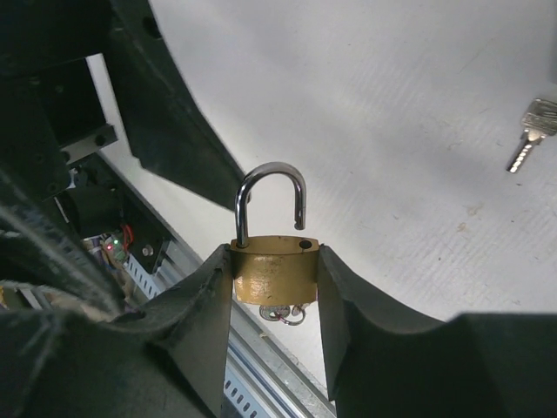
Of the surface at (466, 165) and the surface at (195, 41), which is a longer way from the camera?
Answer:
the surface at (195, 41)
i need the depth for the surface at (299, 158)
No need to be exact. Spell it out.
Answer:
twenty-seven centimetres
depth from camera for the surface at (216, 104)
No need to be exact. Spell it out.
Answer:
thirty-one centimetres
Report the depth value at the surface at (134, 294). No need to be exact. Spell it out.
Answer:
forty-seven centimetres
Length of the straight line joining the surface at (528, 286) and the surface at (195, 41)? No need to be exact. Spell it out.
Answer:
thirty-three centimetres
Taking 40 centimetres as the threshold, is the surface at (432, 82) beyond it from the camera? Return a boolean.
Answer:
false
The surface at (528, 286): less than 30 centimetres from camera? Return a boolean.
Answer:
true
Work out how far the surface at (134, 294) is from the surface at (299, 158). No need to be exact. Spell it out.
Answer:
thirty-three centimetres
